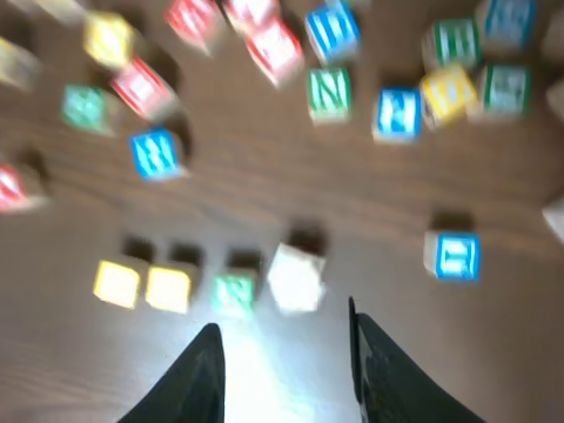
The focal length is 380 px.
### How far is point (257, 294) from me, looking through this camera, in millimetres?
Looks like 324 millimetres.

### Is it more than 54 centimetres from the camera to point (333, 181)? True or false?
false

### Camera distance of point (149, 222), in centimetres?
I'd say 32.6 centimetres.

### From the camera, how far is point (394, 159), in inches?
It's roughly 12.2 inches from the lens.

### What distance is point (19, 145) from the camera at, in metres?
Looks like 0.328 metres.

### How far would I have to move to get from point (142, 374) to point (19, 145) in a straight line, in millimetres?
229 millimetres or so.

